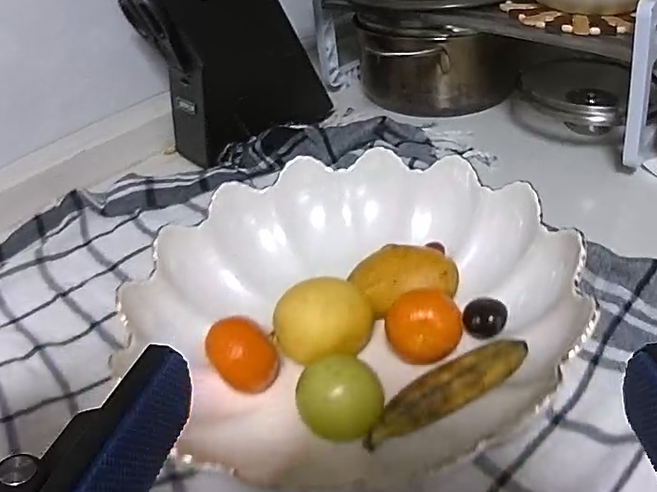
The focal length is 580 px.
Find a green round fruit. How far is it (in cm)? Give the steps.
Location: (338, 396)
Opposite edges: (295, 399), (385, 399)
Span in the image = 385 - 295 = 90 px
True span ≈ 4.8 cm
Distance from the camera = focal length · true span / span in the image = 580 · 4.8 / 90 = 30.9 cm
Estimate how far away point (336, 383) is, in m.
0.286
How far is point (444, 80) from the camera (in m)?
0.625
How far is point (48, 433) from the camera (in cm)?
30.4
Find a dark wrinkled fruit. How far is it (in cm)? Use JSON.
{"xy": [488, 312], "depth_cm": 34.6}
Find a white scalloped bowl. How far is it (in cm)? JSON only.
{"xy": [317, 220], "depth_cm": 43.6}
